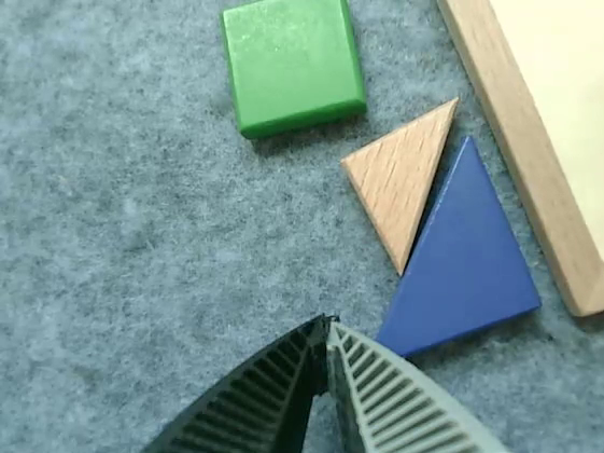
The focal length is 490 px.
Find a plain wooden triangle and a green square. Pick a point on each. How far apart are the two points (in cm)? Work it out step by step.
Plain wooden triangle: pixel (404, 178), depth ~ 12.4 cm
Green square: pixel (293, 64), depth ~ 12.9 cm
Gap in the image plane ~ 4.2 cm
Depth gap = 12.9 - 12.4 = 0.5 cm
Straight-line distance = sqrt(gap in the image plane**2 + depth gap**2) = sqrt(4.2**2 + 0.5**2) = 4.2 cm
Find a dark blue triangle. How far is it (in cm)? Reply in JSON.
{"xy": [463, 264], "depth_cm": 12.0}
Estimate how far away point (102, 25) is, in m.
0.145
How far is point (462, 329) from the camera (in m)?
0.119
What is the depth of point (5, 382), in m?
0.142
